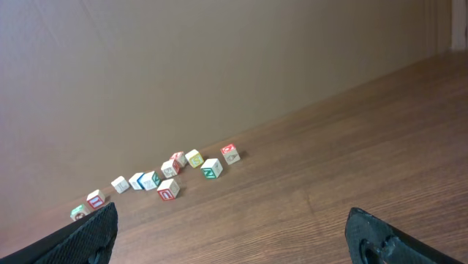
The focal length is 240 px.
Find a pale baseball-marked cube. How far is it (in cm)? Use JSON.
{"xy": [212, 168], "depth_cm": 47.7}
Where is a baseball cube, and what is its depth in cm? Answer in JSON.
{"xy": [228, 150], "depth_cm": 50.4}
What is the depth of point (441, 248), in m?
0.22
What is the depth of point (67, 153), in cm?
64.2
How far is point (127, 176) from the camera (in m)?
0.68
